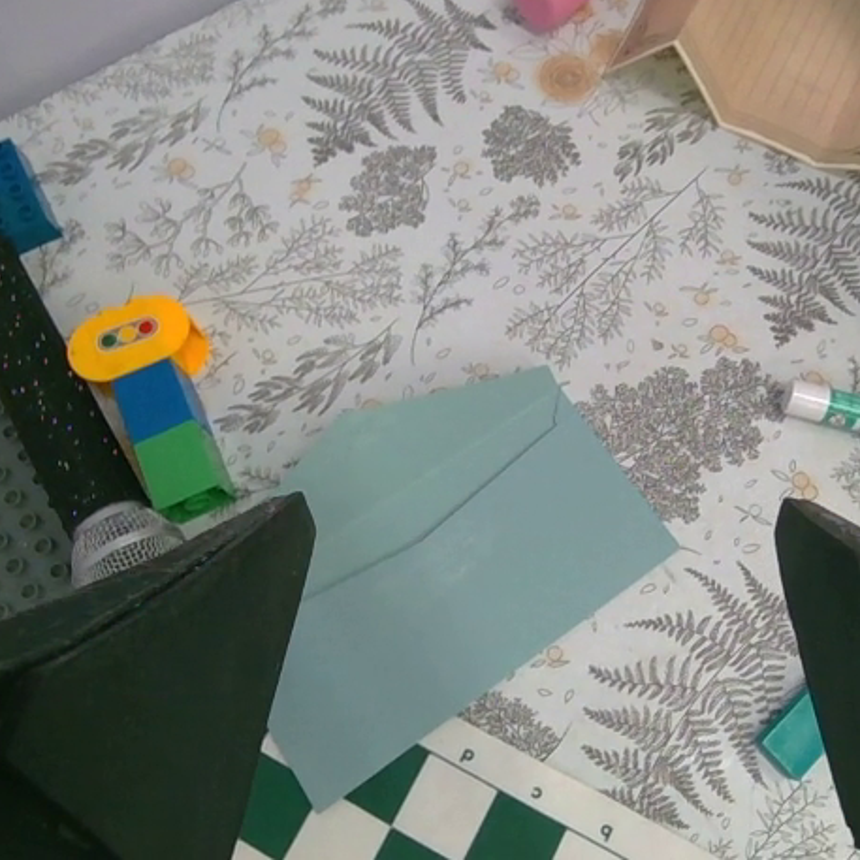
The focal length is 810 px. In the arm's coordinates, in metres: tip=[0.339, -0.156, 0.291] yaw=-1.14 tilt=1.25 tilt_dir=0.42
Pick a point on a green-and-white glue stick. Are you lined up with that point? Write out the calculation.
Green-and-white glue stick: pixel (817, 403)
Spot straight below the gripper: (521, 656)
Offset right in the picture: about 0.159 m
Offset up in the picture: about 0.131 m
Picture right, in the arm's axes = (cos(yaw), sin(yaw)) = (cos(-1.14), sin(-1.14)) = (0.418, -0.909)
Picture up, in the arm's axes = (-sin(yaw), cos(yaw)) = (0.909, 0.418)
Move = offset right * picture right + offset up * picture up = 0.159 * (0.418, -0.909) + 0.131 * (0.909, 0.418) = (0.186, -0.090) m
New position = tip + move = (0.339, -0.156) + (0.186, -0.090) = (0.525, -0.246) m
Distance to move = sqrt(0.186^2 + (-0.090)^2) = 0.207 m
Lined up (within 0.02 m)? 0.207 >= 0.02, so no
